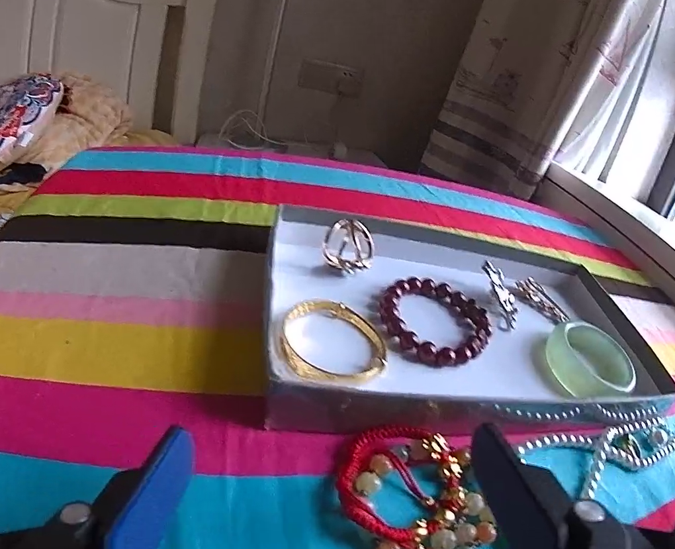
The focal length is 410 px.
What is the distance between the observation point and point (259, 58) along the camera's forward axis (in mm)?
986

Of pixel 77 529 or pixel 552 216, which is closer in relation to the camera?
pixel 77 529

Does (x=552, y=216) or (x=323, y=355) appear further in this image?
(x=552, y=216)

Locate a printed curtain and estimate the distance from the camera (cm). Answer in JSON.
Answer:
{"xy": [566, 20], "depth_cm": 67.5}

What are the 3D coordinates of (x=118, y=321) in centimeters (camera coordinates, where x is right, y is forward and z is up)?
(-12.2, 20.3, -2.3)

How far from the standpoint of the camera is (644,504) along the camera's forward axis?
0.163 metres

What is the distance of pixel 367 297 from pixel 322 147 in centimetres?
92.8

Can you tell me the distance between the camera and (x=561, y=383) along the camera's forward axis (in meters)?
0.234

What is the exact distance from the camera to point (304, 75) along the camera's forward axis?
3.416 feet

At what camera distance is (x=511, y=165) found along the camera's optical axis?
2.724ft

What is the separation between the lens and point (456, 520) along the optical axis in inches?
5.62

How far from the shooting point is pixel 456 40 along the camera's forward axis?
1046 millimetres

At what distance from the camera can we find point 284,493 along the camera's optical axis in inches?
5.69

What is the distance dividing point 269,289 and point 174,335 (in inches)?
2.30

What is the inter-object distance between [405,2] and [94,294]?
1135mm

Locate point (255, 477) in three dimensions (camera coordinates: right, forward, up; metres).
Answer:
(-0.033, 0.148, -0.081)

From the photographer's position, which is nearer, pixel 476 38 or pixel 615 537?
pixel 615 537

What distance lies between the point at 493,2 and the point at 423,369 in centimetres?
99.4
